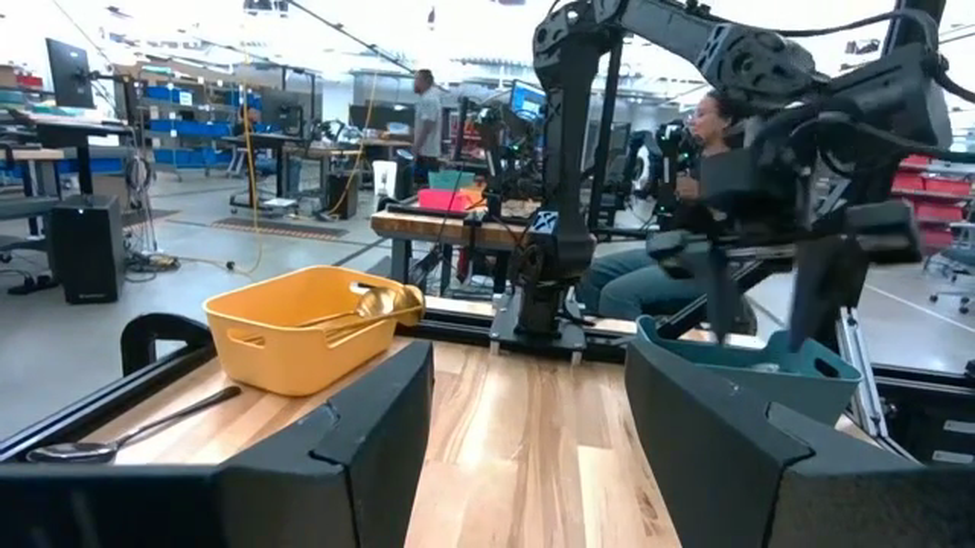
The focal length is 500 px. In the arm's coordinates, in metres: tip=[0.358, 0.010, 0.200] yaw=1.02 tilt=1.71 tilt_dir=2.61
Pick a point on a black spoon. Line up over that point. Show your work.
Black spoon: at (86, 451)
Spot straight below the gripper: below the image
Gap right in the image ~ -0.311 m
Gap up in the image ~ 0.240 m
Image right, in the arm's axes = (cos(yaw), sin(yaw)) = (cos(1.02), sin(1.02)) = (0.523, 0.852)
Image up, in the arm's axes = (-sin(yaw), cos(yaw)) = (-0.852, 0.523)
Move = gap right * image right + gap up * image up = -0.311 * (0.523, 0.852) + 0.240 * (-0.852, 0.523) = (-0.367, -0.139) m
Goal = tip + move = (0.358, 0.010) + (-0.367, -0.139) = (-0.009, -0.129) m
Length of the move = sqrt((-0.367)**2 + (-0.139)**2) = 0.392 m
Lined up before moving (within 0.02 m)? 0.392 >= 0.02, so no
